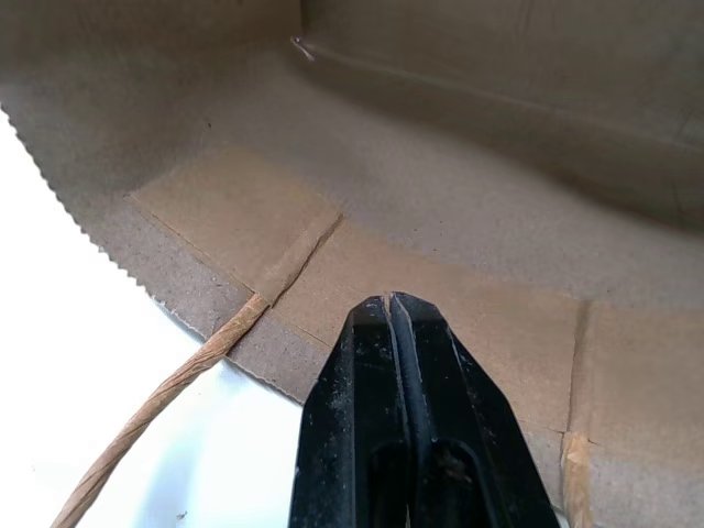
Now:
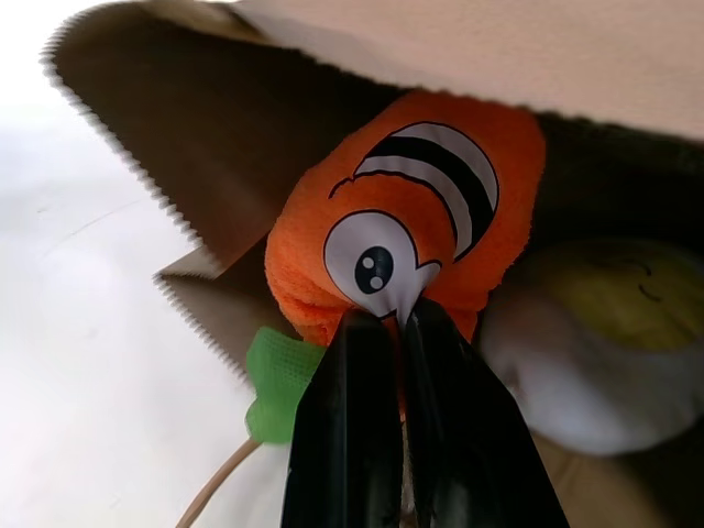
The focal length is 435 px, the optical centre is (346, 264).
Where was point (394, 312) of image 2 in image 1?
moved
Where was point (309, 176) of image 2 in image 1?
moved
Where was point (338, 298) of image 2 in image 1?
moved
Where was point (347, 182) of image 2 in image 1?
moved
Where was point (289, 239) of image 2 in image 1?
moved
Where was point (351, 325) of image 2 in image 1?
on the gripper
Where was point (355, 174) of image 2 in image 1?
moved
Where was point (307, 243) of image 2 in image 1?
moved
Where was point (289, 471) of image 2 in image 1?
on the gripper
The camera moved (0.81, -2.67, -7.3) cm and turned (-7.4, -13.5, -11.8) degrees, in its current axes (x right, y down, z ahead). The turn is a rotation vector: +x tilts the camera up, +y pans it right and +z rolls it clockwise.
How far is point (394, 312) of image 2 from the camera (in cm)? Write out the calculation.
Same point in image 1: it moved, so can't triangulate
Depth ≈ 8.3 cm
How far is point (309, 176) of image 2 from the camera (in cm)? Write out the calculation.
Same point in image 1: it moved, so can't triangulate
Depth ≈ 9.8 cm
